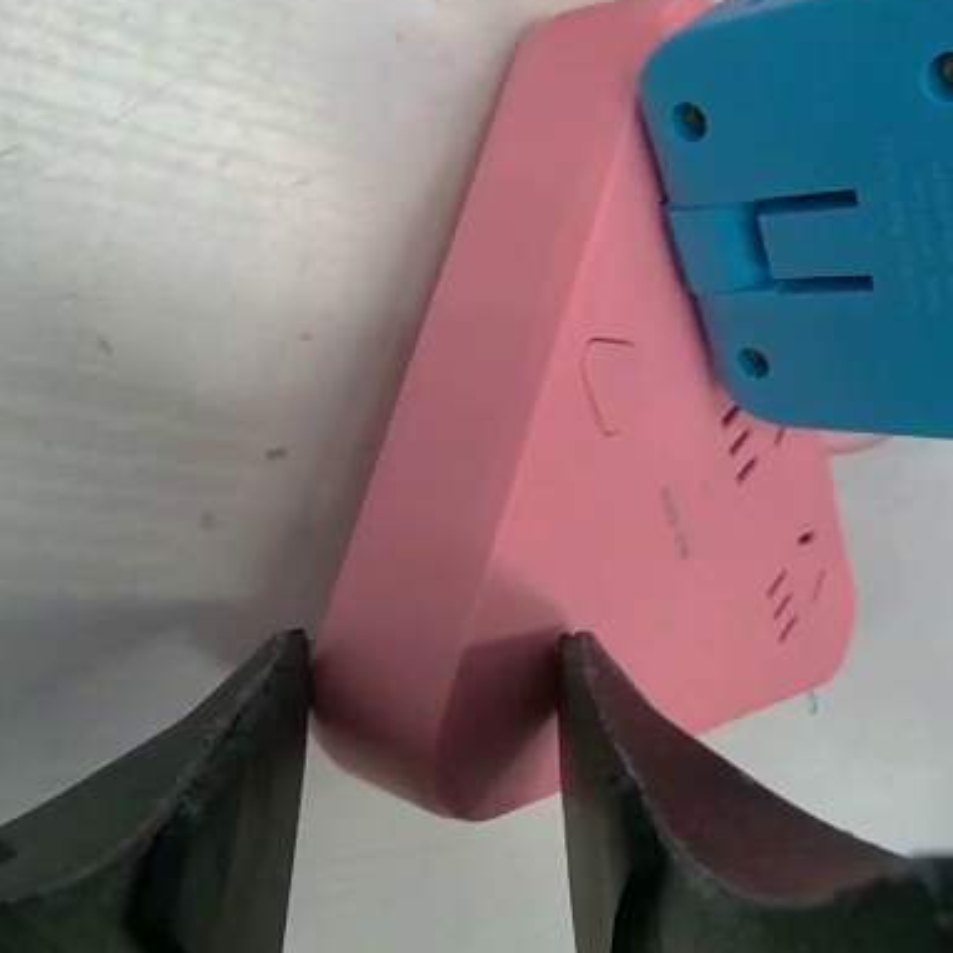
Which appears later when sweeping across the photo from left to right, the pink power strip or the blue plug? the blue plug
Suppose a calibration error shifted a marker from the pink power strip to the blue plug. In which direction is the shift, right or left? right
